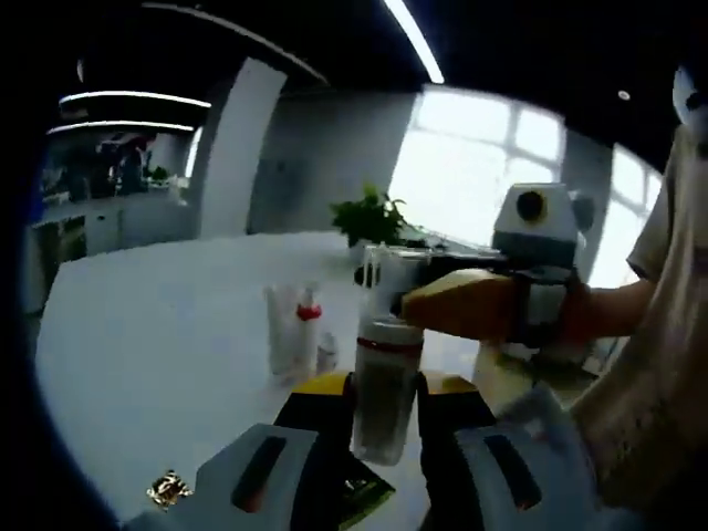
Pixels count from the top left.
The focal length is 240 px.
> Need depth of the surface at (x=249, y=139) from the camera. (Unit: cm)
about 209.8 cm
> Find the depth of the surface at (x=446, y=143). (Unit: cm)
about 212.7 cm
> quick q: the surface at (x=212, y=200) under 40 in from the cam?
no
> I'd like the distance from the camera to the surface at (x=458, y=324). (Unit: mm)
about 86 mm
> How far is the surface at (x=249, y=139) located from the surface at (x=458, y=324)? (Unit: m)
about 2.960 m
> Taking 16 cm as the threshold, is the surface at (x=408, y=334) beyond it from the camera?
no
